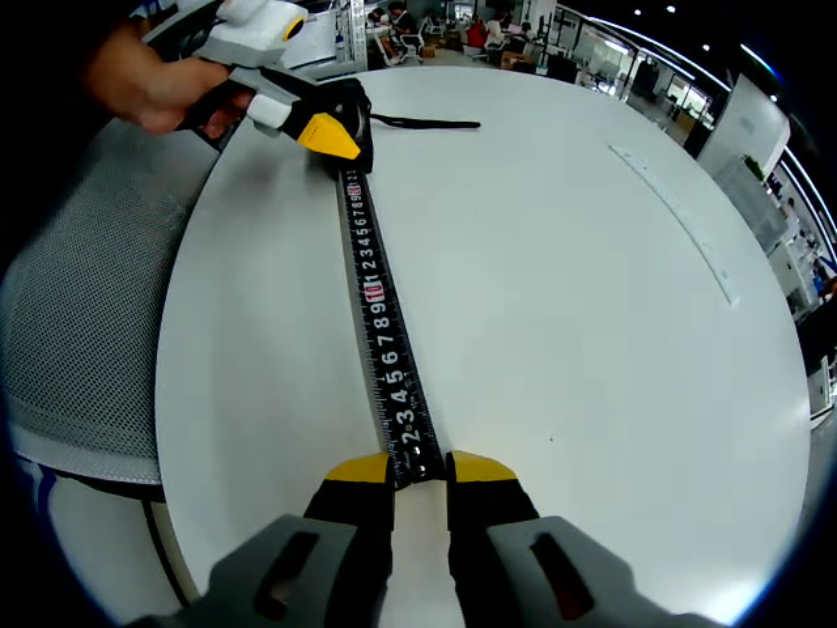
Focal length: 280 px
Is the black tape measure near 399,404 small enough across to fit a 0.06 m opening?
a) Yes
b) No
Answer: a
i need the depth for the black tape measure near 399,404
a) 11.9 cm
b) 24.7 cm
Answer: a
